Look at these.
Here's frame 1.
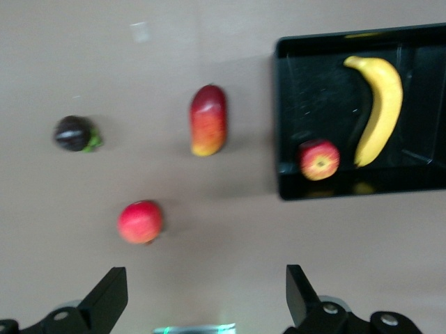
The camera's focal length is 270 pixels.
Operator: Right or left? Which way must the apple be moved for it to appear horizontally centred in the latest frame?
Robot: Left
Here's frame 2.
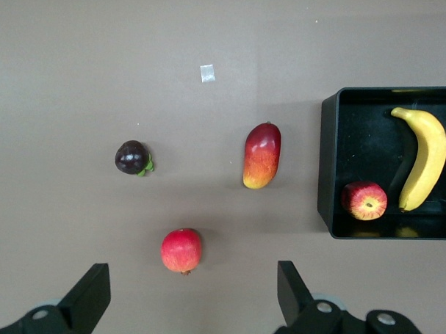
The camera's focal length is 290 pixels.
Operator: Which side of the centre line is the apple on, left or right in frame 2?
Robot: Right
